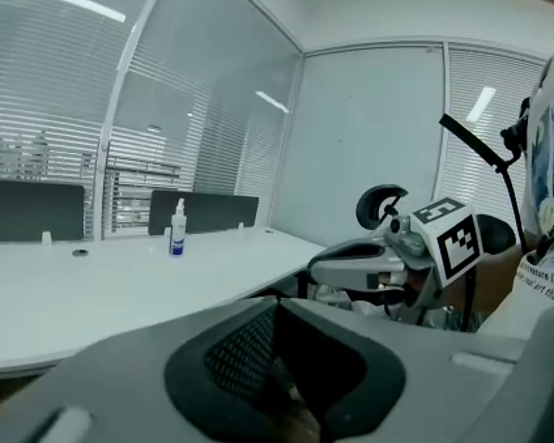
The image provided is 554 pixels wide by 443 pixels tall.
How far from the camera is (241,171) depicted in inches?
52.04

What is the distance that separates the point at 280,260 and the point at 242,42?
1.41 metres

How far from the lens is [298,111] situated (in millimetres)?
1536

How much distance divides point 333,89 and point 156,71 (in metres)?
1.28

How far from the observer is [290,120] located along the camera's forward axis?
1.57m

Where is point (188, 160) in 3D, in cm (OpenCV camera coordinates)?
(-48.6, -33.2, 99.2)

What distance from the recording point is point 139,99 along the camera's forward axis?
0.69m

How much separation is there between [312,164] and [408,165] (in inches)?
27.51

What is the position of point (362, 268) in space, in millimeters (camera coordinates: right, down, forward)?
(90, 51, 199)

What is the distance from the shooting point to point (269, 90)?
1306 mm

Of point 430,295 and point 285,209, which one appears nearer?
point 430,295

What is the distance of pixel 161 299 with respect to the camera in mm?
543

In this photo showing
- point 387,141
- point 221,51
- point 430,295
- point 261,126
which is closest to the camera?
point 430,295

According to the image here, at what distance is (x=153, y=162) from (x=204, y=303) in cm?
71.2

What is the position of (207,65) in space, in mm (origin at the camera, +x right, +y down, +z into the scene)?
(-398, -871, 880)

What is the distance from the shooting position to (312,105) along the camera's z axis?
1.46 m

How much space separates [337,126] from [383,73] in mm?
540

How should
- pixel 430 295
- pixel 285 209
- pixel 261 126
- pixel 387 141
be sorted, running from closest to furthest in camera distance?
pixel 430 295, pixel 387 141, pixel 261 126, pixel 285 209

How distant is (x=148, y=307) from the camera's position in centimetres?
49.1

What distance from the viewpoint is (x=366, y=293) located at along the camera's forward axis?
229 mm

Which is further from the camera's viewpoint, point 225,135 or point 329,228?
point 329,228

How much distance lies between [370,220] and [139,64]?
1192 millimetres

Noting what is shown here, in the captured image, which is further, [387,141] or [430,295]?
[387,141]
